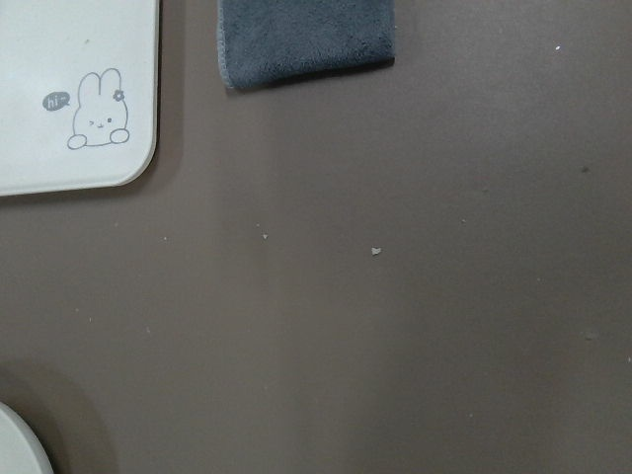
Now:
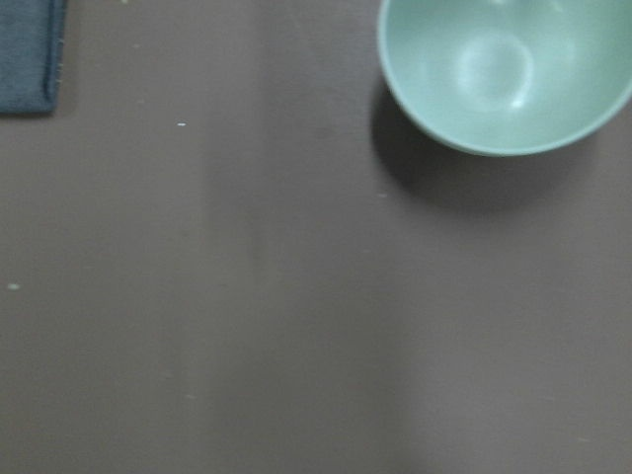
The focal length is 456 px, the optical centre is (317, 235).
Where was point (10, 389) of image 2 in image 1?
[380, 361]
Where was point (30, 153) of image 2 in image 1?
[370, 107]
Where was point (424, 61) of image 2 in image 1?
out of view
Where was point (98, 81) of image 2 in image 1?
[442, 19]
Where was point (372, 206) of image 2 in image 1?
out of view
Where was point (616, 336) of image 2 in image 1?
out of view
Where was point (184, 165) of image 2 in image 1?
[567, 91]
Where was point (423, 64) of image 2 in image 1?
out of view
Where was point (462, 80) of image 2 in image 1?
out of view
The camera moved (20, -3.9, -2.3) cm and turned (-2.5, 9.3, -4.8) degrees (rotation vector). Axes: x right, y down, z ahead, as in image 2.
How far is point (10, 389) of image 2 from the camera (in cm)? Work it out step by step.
Match in image 1: (380, 361)
Lens distortion: small
With the camera's turn undone = (380, 361) rotated by (2.5, -9.3, 4.8) degrees = (296, 341)
Parallax in x = 296 - 10 = 286 px
Pixels from centre = 296 - 317 = -21 px
Depth = (focal length × move right - pixels from centre × move ahead) / parallax = (456 × 20 - (-21) × (-2.3)) / 286 = (9120 - 48.3) / 286 = 9071.7 / 286 = 31.7 cm
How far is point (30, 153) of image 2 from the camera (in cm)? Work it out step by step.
Match in image 1: (370, 107)
Lens distortion: small
With the camera's turn undone = (370, 107) rotated by (2.5, -9.3, 4.8) degrees = (307, 88)
Parallax in x = 307 - 30 = 277 px
Pixels from centre = 307 - 317 = -10 px
Depth = (focal length × move right - pixels from centre × move ahead) / parallax = (456 × 20 - (-10) × (-2.3)) / 277 = (9120 - 23) / 277 = 9097 / 277 = 32.8 cm
